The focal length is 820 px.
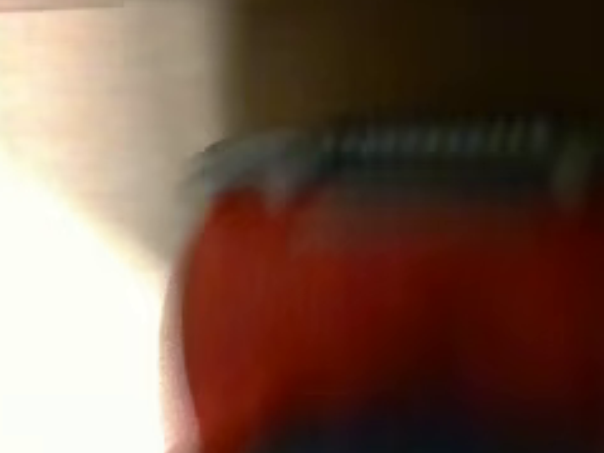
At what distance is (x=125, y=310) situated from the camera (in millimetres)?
135

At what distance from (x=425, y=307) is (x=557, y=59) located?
48mm

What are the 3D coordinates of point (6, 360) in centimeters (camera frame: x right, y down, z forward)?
(-4.7, 2.2, 14.1)

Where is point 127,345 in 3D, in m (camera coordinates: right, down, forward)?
(-0.027, 0.019, 0.136)

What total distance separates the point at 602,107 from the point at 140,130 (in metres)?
0.07

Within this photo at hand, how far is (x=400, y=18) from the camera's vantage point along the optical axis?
11.8cm

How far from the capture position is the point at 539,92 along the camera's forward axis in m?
0.12

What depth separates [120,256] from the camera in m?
0.13

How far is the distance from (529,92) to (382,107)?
2.1cm

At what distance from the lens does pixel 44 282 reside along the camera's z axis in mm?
137

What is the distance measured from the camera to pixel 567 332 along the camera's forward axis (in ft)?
0.28

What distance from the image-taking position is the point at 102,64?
0.13m

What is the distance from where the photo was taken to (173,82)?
0.13 metres

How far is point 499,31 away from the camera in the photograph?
116 millimetres

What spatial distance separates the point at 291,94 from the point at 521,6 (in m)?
0.04

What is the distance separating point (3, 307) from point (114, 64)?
0.04m

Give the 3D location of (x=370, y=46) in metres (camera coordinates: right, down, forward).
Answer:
(0.010, -0.026, 0.120)

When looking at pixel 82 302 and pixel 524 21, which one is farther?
pixel 82 302
